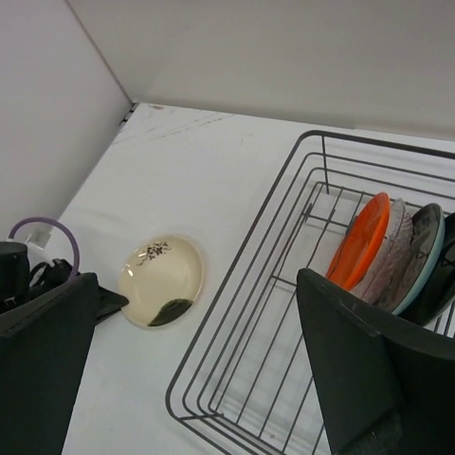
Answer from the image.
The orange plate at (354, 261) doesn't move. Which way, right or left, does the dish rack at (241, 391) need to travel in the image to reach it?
right
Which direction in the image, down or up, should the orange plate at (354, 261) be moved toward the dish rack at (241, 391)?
down
